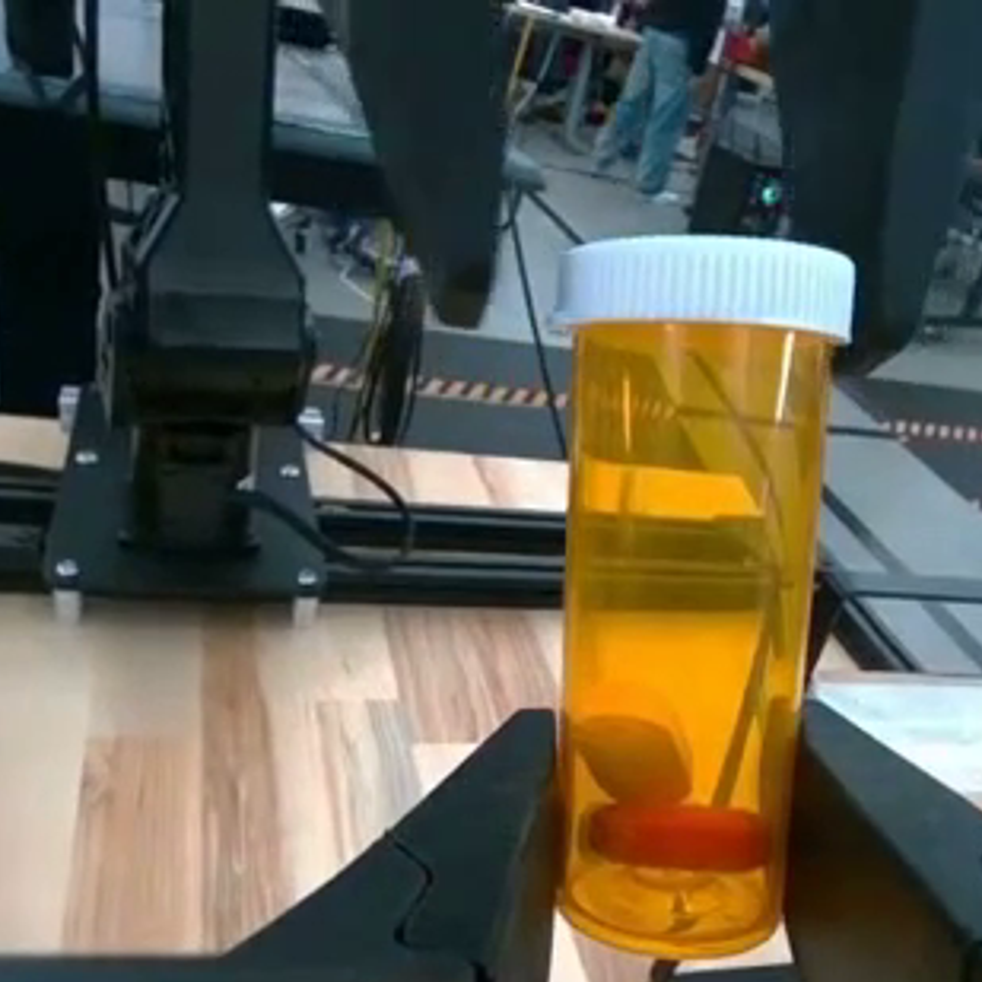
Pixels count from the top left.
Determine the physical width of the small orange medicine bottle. I'd put it at 23 mm.
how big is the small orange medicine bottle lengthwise 65 mm.
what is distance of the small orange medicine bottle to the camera The camera is 92 mm from the small orange medicine bottle.
